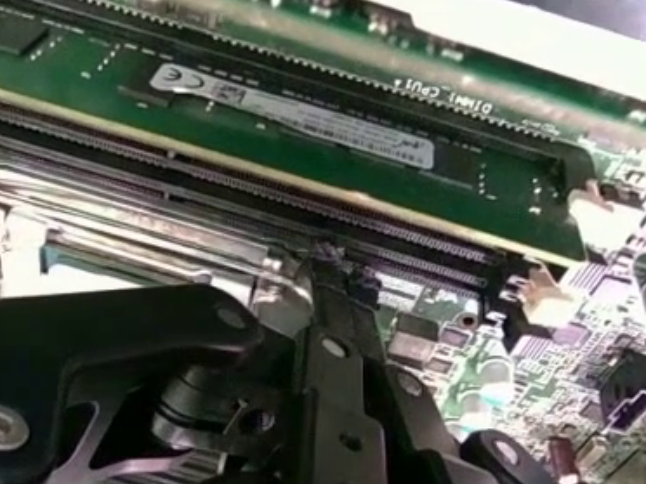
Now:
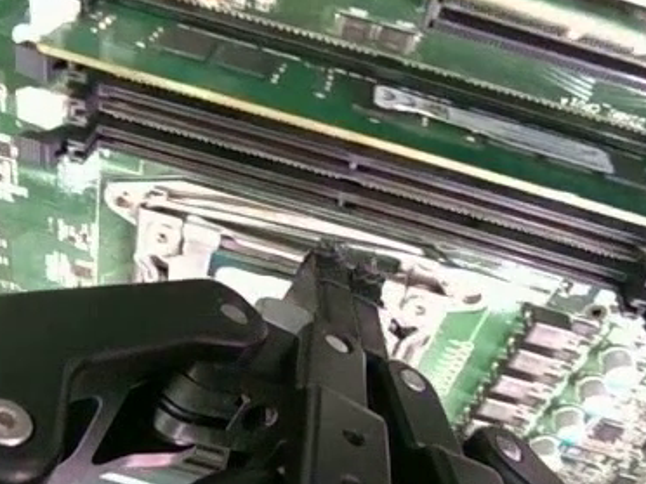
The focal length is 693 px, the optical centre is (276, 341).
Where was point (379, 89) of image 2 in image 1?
[166, 67]
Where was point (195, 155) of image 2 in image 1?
[3, 141]
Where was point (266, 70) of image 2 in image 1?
[29, 45]
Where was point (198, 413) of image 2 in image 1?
moved
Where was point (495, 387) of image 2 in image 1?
hidden
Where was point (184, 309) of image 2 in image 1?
on the gripper
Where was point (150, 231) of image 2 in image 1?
out of view
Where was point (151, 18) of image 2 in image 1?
out of view
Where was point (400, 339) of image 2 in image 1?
hidden
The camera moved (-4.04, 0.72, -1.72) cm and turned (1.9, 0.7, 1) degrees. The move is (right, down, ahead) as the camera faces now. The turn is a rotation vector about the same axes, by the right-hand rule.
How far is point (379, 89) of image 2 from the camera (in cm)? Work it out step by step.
Match in image 1: (166, 67)
Lens distortion: small
Corrected for the turn = (166, 67) rotated by (-1.9, -0.7, -1) degrees = (154, 95)
Disparity in x = 154 - 379 = -225 px
Pixels from centre = 154 - 276 = -122 px
Depth = (focal length · move right - pixels from centre · move ahead) / disparity = (693 · (-4.04) - (-122) · (-1.72)) / (-225) = (-2799.72 - 209.84) / (-225) = -3009.56 / (-225) = 13.4 cm
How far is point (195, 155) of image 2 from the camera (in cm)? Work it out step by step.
Match in image 1: (3, 141)
Lens distortion: small
Corrected for the turn = (3, 141) rotated by (-1.9, -0.7, -1) degrees = (-8, 170)
Disparity in x = -8 - 195 = -203 px
Pixels from centre = -8 - 276 = -284 px
Depth = (focal length · move right - pixels from centre · move ahead) / disparity = (693 · (-4.04) - (-284) · (-1.72)) / (-203) = (-2799.72 - 488.48) / (-203) = -3288.2 / (-203) = 16.2 cm
